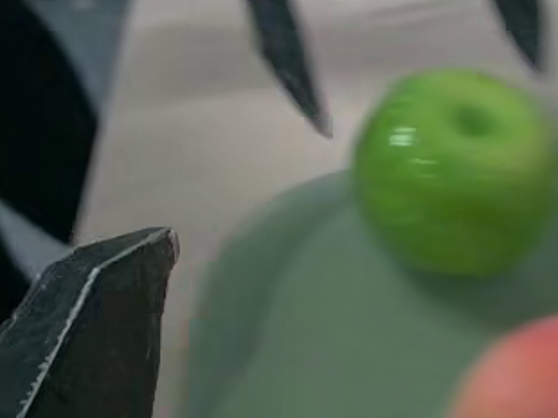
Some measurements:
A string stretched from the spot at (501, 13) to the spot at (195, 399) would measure 178 mm.
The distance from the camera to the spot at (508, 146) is 216 mm.
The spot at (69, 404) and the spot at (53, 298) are 12 mm apart.
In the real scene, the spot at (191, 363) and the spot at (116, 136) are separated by 159 mm, point to point.
